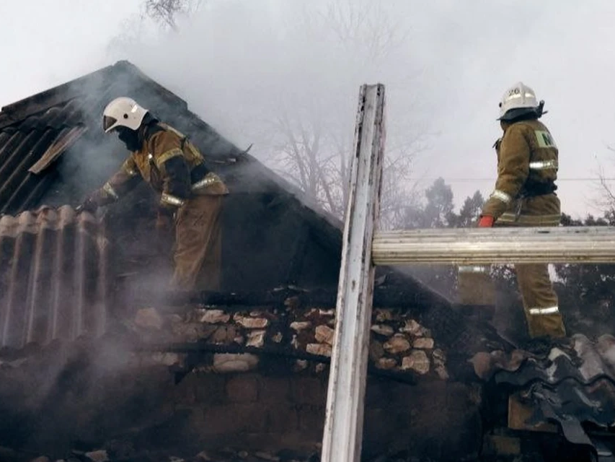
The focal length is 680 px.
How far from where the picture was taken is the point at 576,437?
11.0ft

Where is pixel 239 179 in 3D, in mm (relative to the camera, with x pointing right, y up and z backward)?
(-663, 499, -6550)

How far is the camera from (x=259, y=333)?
15.8ft

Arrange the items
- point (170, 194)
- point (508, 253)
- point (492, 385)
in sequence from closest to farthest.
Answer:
point (508, 253) → point (492, 385) → point (170, 194)

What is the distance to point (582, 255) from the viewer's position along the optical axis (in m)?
1.20

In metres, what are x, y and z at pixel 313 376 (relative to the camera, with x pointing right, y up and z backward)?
(0.04, -1.02, -4.75)

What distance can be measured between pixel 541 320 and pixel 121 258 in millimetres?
3207

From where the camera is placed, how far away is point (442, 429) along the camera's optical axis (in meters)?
4.65

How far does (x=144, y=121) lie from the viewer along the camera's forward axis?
5.64m

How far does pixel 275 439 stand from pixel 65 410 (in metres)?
1.49

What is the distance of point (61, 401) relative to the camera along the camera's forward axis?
4.71 m

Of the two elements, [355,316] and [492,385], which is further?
[492,385]

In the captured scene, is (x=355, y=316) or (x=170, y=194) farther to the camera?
(x=170, y=194)

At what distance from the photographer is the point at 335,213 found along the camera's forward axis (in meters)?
18.4

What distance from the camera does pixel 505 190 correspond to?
4606mm

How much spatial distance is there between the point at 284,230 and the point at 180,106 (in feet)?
5.80

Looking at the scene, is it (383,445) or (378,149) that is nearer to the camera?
(378,149)

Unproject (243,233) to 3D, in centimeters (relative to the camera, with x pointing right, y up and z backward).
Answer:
(-63, -2, -665)

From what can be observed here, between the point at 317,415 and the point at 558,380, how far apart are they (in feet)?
5.48

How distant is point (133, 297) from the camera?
4699mm

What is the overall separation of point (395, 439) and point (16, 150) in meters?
4.95

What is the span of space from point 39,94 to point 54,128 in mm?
719

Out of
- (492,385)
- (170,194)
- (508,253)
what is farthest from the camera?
(170,194)
